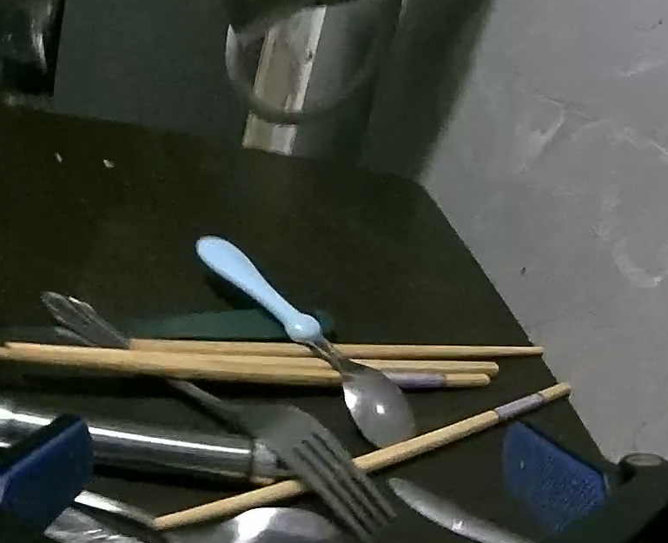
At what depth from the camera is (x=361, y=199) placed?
0.53m

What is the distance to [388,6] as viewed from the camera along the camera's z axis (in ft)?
2.29

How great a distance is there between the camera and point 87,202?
0.40 m

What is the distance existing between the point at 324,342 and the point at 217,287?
0.08 m

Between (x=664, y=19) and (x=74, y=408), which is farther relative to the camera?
(x=664, y=19)

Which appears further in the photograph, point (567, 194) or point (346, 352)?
point (567, 194)

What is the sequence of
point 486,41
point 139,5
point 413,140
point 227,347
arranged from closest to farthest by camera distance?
point 227,347 < point 486,41 < point 413,140 < point 139,5

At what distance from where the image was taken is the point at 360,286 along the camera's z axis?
394 millimetres

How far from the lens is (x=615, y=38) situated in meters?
0.34

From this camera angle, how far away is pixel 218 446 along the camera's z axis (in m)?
0.22

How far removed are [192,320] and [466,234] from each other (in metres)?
0.27

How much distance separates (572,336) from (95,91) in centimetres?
102.5

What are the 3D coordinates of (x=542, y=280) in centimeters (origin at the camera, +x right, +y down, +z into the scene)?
(13.1, 0.5, 39.1)

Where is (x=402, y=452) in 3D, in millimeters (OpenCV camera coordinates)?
(29, 75, 260)

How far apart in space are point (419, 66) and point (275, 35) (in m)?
0.22

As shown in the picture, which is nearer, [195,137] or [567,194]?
[567,194]

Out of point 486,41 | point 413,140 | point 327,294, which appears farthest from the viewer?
point 413,140

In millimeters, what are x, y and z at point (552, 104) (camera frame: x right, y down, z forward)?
(146, -110, 403)

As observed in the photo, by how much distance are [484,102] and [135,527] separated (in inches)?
16.83

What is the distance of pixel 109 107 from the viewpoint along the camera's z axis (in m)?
1.13

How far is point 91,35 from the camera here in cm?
106.0

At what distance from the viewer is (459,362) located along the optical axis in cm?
33.3

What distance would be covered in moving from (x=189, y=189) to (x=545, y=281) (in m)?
0.26
